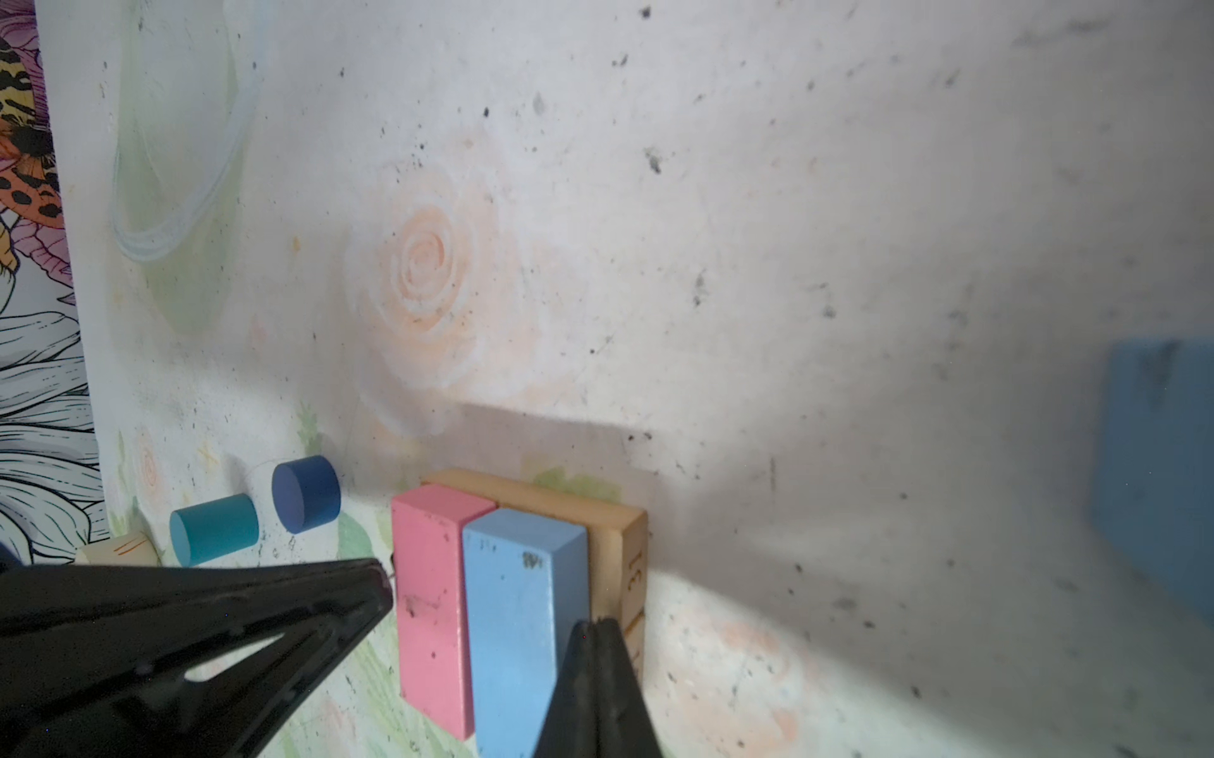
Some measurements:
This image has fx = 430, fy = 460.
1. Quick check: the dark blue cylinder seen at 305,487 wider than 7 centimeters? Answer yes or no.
no
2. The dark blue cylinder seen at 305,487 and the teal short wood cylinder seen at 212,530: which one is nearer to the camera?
the dark blue cylinder
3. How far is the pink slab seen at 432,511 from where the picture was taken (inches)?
4.5 inches
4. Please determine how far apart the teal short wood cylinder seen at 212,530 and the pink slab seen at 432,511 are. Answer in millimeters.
203 millimeters
